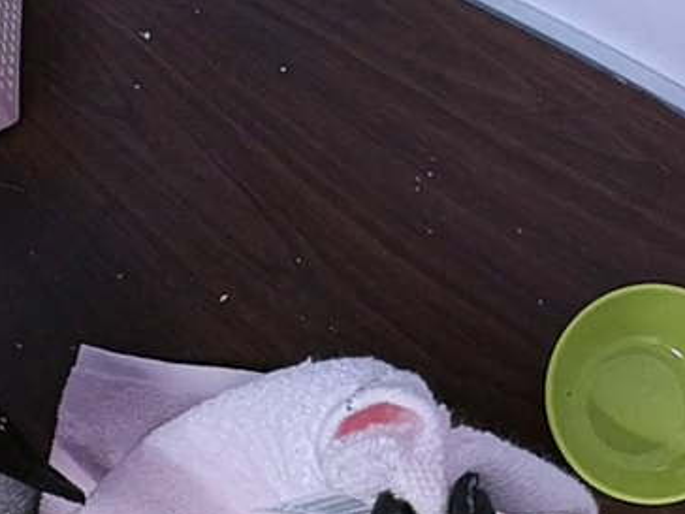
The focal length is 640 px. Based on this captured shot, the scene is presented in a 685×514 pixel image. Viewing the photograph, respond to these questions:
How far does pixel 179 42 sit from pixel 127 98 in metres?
0.065

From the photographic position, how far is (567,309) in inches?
14.09

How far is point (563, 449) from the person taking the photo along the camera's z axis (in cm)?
28.3

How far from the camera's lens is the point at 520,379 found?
0.348m

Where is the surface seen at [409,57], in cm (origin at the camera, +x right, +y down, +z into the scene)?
(4.7, -14.5, 44.7)

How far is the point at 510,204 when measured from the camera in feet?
1.280

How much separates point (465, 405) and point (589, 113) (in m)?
0.214

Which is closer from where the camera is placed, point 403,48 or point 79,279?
point 79,279

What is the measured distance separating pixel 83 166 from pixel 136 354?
0.159 metres

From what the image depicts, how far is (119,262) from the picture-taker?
42.2cm

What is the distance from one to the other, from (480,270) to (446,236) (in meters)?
0.031

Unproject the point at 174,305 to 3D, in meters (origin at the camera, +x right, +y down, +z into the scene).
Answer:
(-0.108, 0.033, 0.403)

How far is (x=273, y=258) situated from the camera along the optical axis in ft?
1.326

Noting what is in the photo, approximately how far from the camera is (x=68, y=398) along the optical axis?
387 mm

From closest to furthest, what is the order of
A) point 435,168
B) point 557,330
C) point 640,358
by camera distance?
point 640,358 < point 557,330 < point 435,168

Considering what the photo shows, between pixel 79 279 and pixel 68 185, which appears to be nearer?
pixel 79 279

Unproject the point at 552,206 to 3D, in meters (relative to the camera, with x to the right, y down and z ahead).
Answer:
(0.131, -0.031, 0.384)

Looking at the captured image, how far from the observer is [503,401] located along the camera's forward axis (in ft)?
1.133

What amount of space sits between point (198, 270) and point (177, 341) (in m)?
0.049

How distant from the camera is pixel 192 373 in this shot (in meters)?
0.382

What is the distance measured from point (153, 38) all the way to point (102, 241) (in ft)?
0.606

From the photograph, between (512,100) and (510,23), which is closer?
(512,100)

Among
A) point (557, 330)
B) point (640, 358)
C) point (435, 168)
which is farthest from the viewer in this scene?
point (435, 168)
